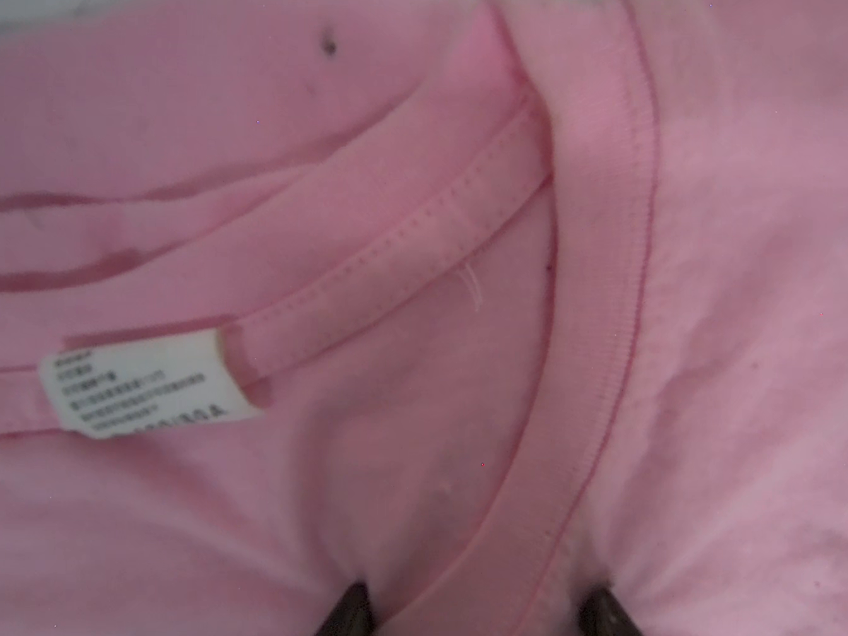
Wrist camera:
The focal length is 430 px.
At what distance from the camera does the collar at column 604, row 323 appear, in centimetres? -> around 8 cm
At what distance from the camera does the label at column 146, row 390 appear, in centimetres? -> around 8 cm
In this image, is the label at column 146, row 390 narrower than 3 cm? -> yes
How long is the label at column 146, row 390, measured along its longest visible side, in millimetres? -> around 33 mm
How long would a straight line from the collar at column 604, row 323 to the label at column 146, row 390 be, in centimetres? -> around 9 cm
